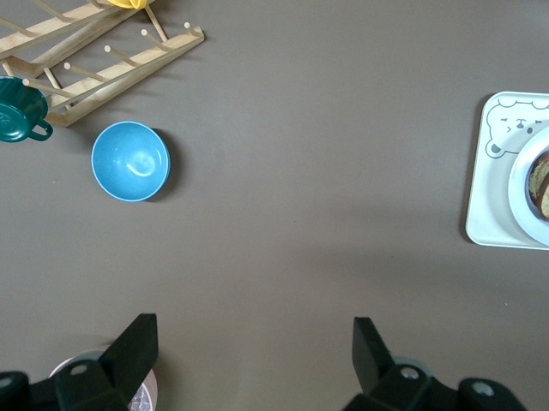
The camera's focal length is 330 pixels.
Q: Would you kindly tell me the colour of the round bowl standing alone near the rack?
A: Bright blue
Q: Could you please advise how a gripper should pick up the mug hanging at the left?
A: Grip it gently by its handle or rim and ease it off the peg without tipping the rack.
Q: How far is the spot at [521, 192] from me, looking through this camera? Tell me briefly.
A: Its depth is about 22.6 in.
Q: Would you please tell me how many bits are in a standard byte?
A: Eight bits
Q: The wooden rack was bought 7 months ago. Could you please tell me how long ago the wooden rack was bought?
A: 7 months ago
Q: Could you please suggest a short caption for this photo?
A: Robot grippers above a tabletop with dishes
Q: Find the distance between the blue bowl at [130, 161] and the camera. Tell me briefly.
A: That's 23.5 in.
